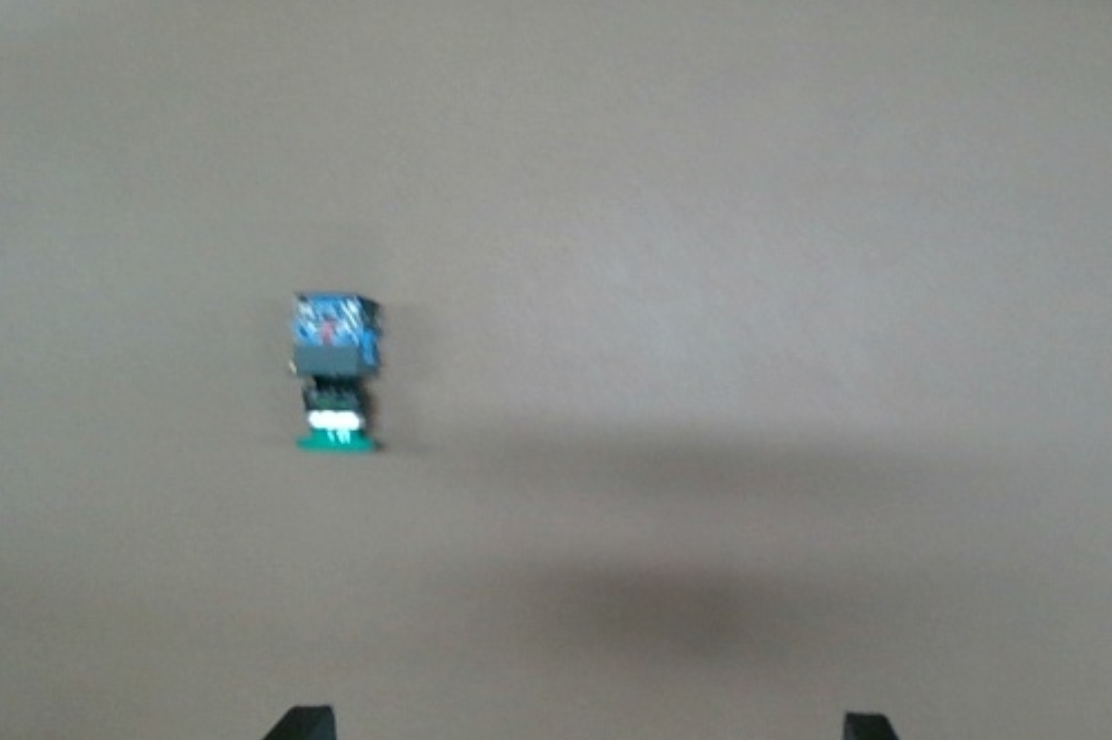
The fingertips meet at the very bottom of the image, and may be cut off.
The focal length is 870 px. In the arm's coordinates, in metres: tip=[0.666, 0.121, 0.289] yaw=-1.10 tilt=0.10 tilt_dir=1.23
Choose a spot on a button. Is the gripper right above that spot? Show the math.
Button: pixel (339, 380)
Where the gripper would land: (665, 509)
Gap right in the picture ≈ -0.162 m
Gap up in the picture ≈ 0.070 m
Picture right, in the arm's axes = (cos(yaw), sin(yaw)) = (cos(-1.10), sin(-1.10)) = (0.454, -0.891)
Picture up, in the arm's axes = (-sin(yaw), cos(yaw)) = (0.891, 0.454)
Move = gap right × picture right + gap up × picture up = -0.162 × (0.454, -0.891) + 0.070 × (0.891, 0.454) = (-0.011, 0.176) m
Goal = tip + move = (0.666, 0.121) + (-0.011, 0.176) = (0.655, 0.297) m
Length of the move = √((-0.011)² + 0.176²) = 0.176 m
Lined up (within 0.02 m)? 0.176 ≥ 0.02, so no
